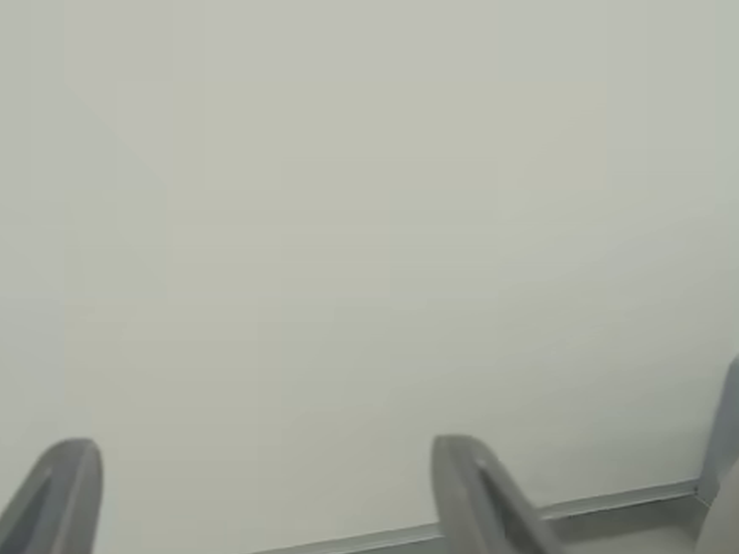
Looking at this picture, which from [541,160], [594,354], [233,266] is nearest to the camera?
[233,266]

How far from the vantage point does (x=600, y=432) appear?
35.80 inches

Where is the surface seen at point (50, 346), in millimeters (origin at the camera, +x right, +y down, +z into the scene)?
(-259, 55, 653)

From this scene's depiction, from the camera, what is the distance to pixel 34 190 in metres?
0.612

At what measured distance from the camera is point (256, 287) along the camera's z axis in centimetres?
70.3

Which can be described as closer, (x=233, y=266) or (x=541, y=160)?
(x=233, y=266)

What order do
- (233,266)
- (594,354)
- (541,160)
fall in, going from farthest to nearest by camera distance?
(594,354), (541,160), (233,266)

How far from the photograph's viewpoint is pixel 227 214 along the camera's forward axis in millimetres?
673

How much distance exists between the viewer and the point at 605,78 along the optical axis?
2.490 feet

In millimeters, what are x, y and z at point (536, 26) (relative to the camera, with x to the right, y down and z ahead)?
(133, -199, 719)

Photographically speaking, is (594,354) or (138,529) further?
(594,354)

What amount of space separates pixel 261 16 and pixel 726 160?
0.468 m

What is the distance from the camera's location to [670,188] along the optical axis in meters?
0.826

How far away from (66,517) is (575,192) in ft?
2.435

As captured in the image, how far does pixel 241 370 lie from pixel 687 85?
469mm

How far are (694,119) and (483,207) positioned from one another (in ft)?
0.708

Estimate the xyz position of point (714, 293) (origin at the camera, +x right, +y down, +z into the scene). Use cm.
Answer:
(35.3, 2.0, 89.3)

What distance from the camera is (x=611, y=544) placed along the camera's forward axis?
99.2 centimetres

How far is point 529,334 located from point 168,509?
0.386 meters

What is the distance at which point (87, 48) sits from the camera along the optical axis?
595 millimetres

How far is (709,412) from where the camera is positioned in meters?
0.958

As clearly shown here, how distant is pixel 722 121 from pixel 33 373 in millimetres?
658
